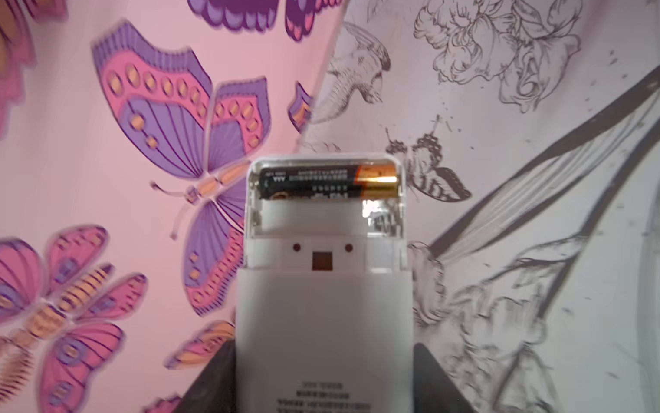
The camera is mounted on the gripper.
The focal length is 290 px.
lens-to-remote seen at (323,308) distance: 8.6 centimetres
camera range to the surface at (116,176): 28.7 centimetres
3D dist the remote seen at (323,308) to the surface at (359,356): 1.6 centimetres
the surface at (359,356) distance to camera: 8.4 centimetres
